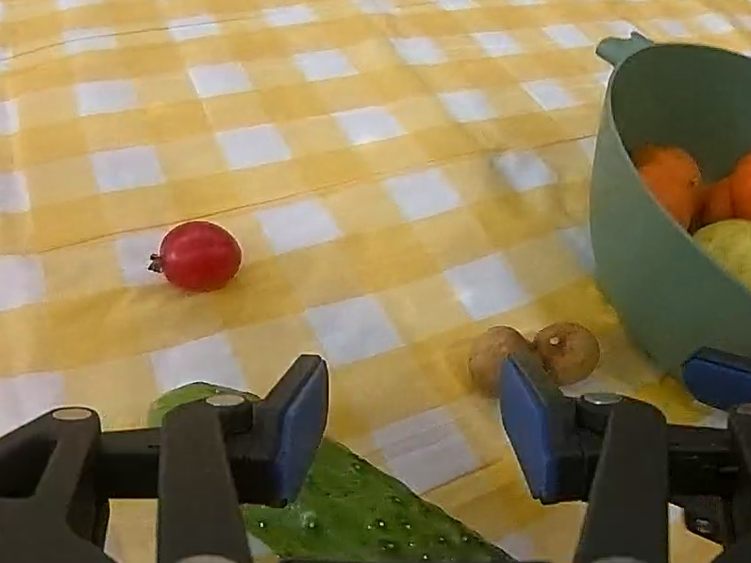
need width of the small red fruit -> approximately 1.2 inches
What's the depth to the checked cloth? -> approximately 15.1 inches
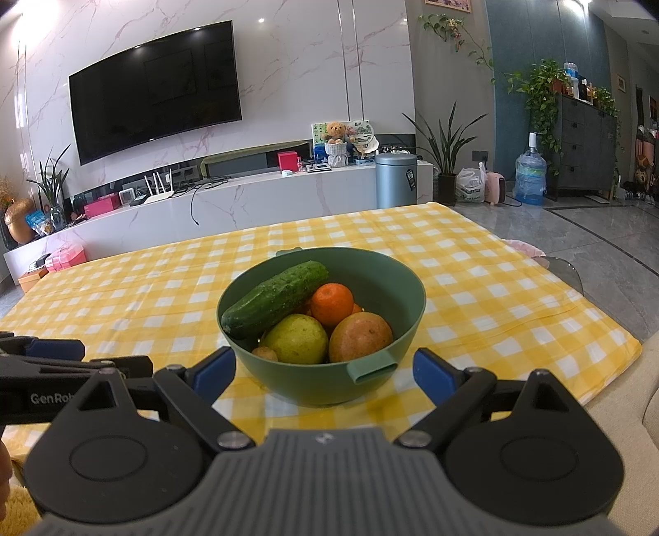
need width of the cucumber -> approximately 1.5 inches
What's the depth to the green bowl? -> approximately 8.5 inches
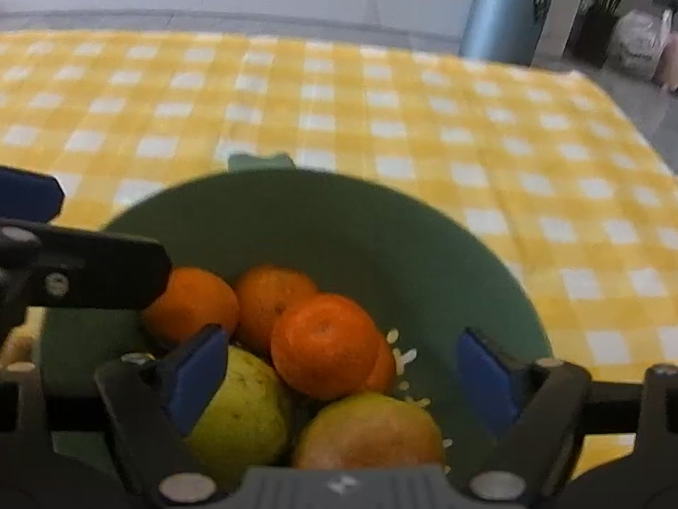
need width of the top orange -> approximately 1.7 inches
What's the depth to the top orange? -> approximately 7.7 inches
